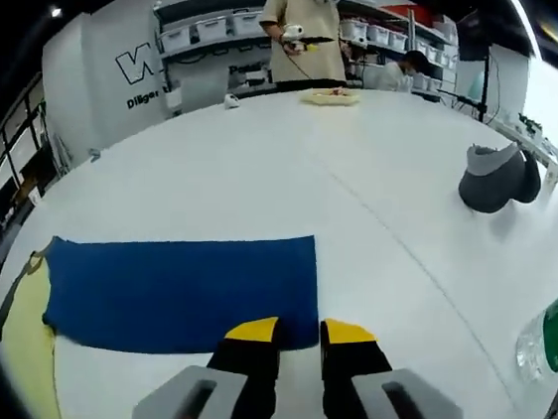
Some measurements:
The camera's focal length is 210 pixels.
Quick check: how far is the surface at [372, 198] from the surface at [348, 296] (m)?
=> 0.123
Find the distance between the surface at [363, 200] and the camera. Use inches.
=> 8.3
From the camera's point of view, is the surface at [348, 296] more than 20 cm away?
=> No.
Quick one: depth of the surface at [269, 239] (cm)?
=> 18.1
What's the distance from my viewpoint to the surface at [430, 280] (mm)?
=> 127
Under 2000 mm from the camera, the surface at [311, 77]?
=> Yes.
